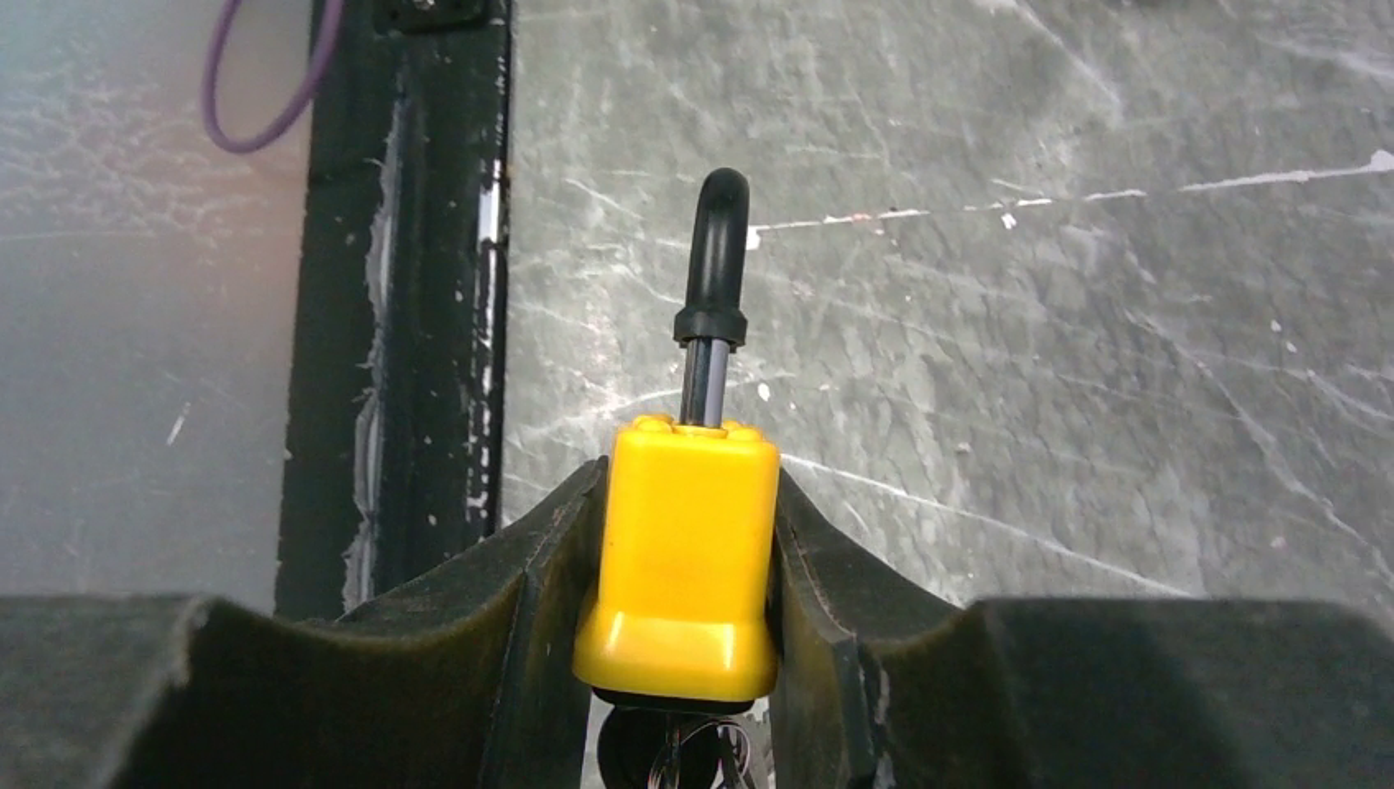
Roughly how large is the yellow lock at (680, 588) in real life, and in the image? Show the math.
Physical size ≈ 3.5 cm
Endpoints: (672, 697), (693, 426)
Size in pixels = √((693 − 672)² + (697 − 426)²) = 272 px
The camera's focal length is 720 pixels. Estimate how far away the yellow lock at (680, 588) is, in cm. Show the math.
Distance = focal length × physical size ÷ size in pixels = 720 × 3.5 ÷ 272 = 9.3 cm
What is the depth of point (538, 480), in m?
0.357
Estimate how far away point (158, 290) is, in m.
0.416
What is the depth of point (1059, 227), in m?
0.336
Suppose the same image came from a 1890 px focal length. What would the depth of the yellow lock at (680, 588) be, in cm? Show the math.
Distance = focal length × physical size ÷ size in pixels = 1890 × 3.5 ÷ 272 = 24.3 cm
